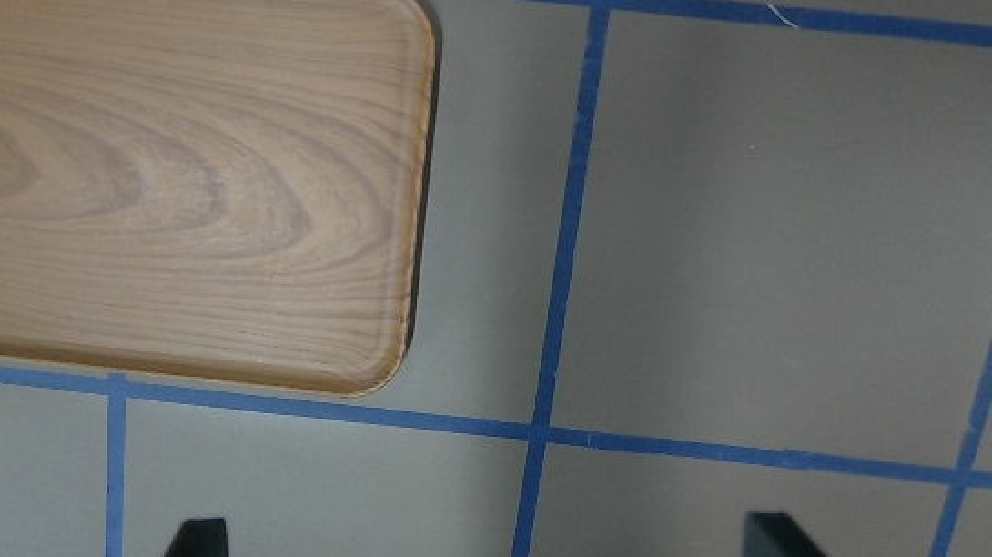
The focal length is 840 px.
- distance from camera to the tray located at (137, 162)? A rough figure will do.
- 45 cm
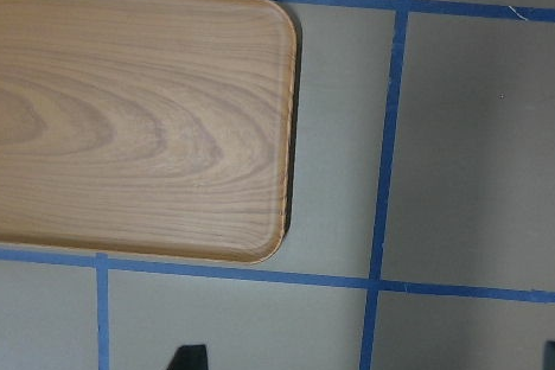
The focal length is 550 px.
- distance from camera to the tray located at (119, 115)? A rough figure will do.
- 46 cm
